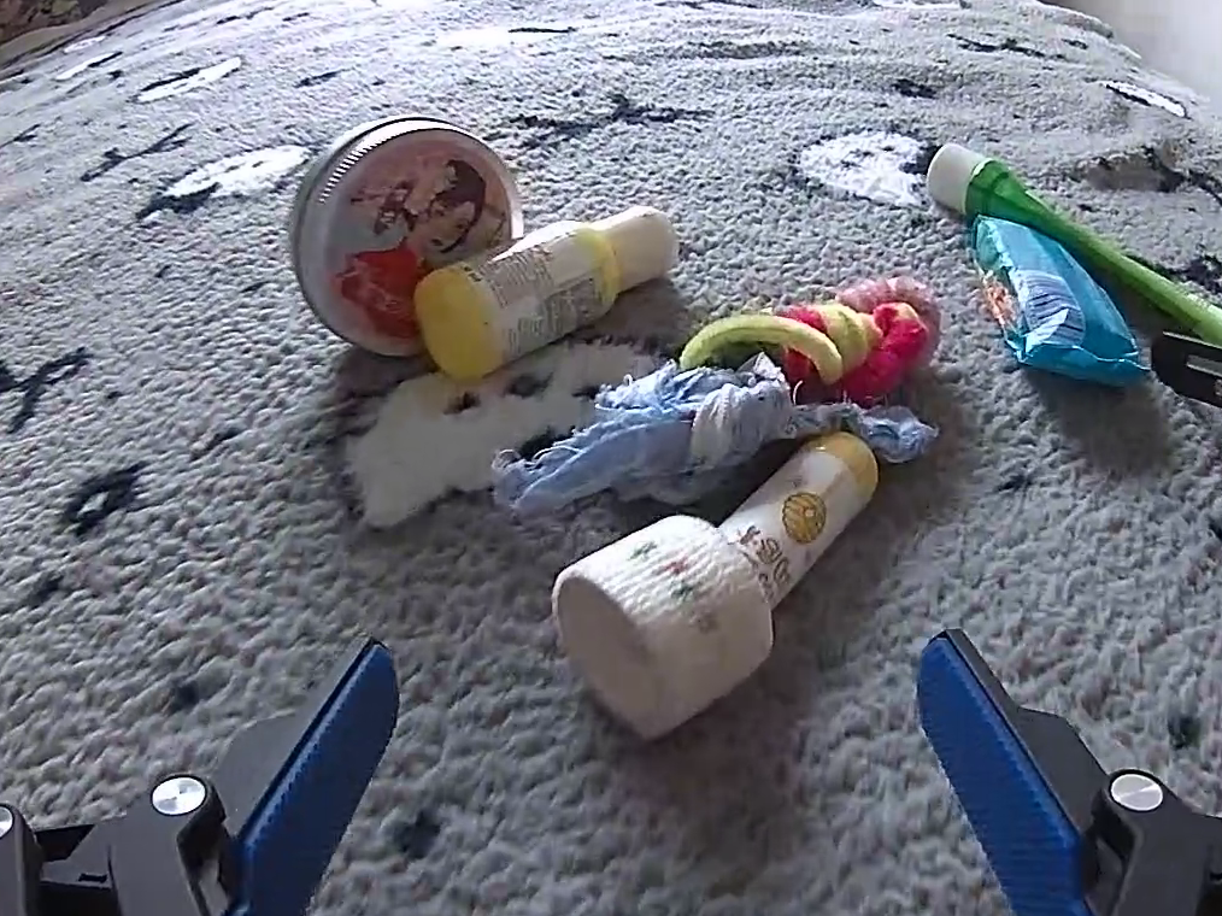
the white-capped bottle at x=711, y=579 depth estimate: 12.5cm
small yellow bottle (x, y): x=542, y=288
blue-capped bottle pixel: not in frame
